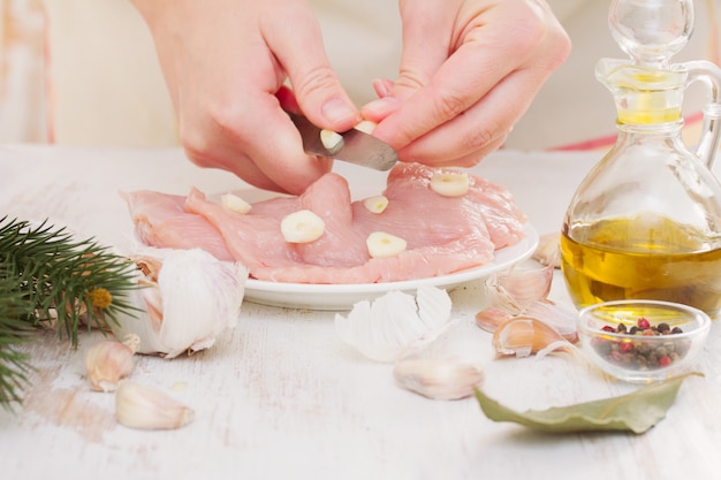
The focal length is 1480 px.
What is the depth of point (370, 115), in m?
0.780
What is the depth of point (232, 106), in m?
0.788
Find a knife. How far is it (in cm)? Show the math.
Location: (347, 147)
Edge pixels: (290, 119), (397, 160)
Span in pixels = sqrt((397 - 290)**2 + (160 - 119)**2) = 115 px
True span ~ 5.9 cm
Depth = focal length * true span / span in pixels = 1480 * 5.9 / 115 = 75.9 cm
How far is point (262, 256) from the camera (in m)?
0.720
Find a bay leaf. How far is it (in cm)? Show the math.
Location: (596, 412)
Edge pixels: (492, 419), (701, 375)
Span in pixels = sqrt((701 - 492)**2 + (419 - 375)**2) = 214 px
True span ~ 8.5 cm
Depth = focal length * true span / span in pixels = 1480 * 8.5 / 214 = 58.8 cm
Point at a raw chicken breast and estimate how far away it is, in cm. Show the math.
Location: (346, 229)
Edge pixels: (138, 229), (522, 226)
Span in pixels = sqrt((522 - 138)**2 + (229 - 226)**2) = 384 px
True span ~ 19.4 cm
Depth = focal length * true span / span in pixels = 1480 * 19.4 / 384 = 74.8 cm
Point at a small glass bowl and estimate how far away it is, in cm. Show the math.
Location: (643, 337)
Edge pixels: (578, 336), (705, 338)
Span in pixels = sqrt((705 - 578)**2 + (338 - 336)**2) = 127 px
True span ~ 5.4 cm
Depth = focal length * true span / span in pixels = 1480 * 5.4 / 127 = 62.9 cm
